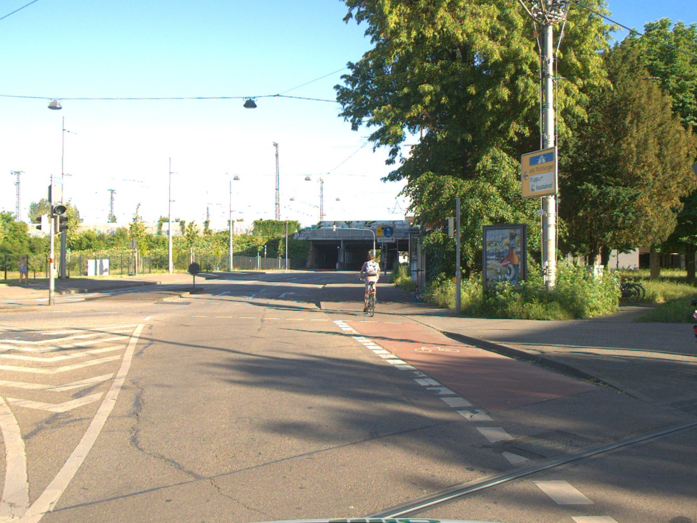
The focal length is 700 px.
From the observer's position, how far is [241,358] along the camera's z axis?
1096 centimetres

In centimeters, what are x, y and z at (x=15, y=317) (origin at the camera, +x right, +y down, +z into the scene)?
(-802, 130, 1694)

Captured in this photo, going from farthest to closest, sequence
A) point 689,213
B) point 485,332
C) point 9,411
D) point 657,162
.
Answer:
point 689,213
point 657,162
point 485,332
point 9,411

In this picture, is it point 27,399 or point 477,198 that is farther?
point 477,198

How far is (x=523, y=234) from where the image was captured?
991 inches

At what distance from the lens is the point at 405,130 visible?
29.9m

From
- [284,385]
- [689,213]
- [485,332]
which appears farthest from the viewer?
[689,213]

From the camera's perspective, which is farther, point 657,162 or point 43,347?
point 657,162

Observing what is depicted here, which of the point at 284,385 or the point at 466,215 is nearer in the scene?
the point at 284,385

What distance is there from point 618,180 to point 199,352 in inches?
832

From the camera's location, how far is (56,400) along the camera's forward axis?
7.74 metres

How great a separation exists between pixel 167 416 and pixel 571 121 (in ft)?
74.7

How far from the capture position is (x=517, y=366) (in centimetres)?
1064

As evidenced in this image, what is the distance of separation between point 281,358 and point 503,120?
16.0 metres

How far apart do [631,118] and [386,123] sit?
9515 mm

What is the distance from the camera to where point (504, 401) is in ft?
25.4

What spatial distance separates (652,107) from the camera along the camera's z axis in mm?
25917

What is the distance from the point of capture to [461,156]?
91.2 ft

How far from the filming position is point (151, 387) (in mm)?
8440

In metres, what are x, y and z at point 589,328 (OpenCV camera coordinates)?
(5.48, 1.46, 16.02)

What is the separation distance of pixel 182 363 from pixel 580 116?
20.1 meters

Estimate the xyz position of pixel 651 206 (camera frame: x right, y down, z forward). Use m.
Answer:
(11.09, -1.92, 25.71)

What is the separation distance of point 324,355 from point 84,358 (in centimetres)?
375
